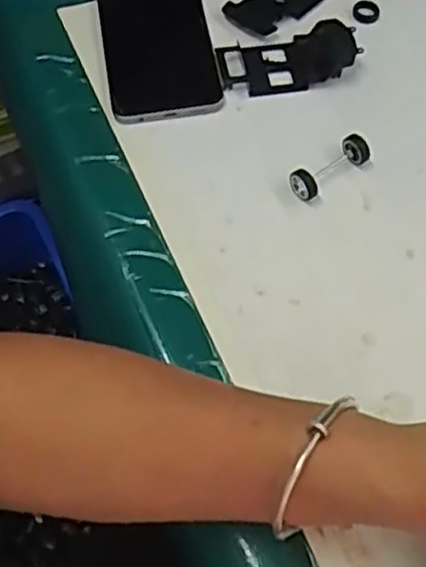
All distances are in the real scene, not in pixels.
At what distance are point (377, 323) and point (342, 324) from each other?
2.0 cm

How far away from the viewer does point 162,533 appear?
54.8 cm

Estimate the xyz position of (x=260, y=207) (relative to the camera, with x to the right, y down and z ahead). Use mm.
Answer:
(29, -47, 448)

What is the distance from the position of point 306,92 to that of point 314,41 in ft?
0.14

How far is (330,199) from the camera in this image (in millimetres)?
453

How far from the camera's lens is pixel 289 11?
0.53 meters

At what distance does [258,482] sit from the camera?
0.32 m

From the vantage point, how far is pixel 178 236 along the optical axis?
43.6 centimetres

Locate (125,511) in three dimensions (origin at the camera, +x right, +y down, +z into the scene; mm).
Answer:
(-38, 101, 344)

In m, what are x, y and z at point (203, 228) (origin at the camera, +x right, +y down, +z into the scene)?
(-0.005, -0.033, 0.439)

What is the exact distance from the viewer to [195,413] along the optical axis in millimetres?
317

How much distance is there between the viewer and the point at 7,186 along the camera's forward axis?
100.9cm

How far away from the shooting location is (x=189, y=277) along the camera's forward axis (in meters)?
0.43

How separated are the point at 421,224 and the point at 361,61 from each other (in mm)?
132

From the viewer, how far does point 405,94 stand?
488 mm
